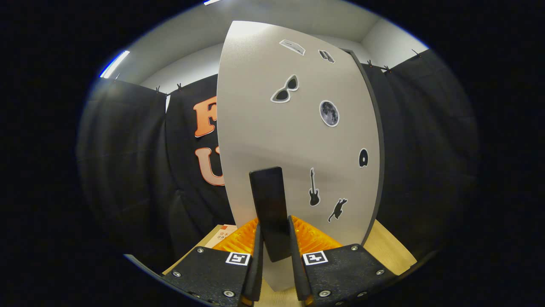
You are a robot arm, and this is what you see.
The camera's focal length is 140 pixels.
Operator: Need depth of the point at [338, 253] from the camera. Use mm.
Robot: 60 mm
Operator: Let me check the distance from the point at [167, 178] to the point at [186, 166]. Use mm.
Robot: 198 mm
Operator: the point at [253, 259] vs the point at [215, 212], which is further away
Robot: The point at [215, 212]
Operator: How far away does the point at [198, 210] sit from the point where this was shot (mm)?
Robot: 851 mm
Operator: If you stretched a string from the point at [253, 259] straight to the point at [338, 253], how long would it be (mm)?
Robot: 54 mm
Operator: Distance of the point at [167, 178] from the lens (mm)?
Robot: 785 mm
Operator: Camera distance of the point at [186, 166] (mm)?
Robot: 836 mm
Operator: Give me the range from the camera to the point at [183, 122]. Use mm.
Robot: 805 mm
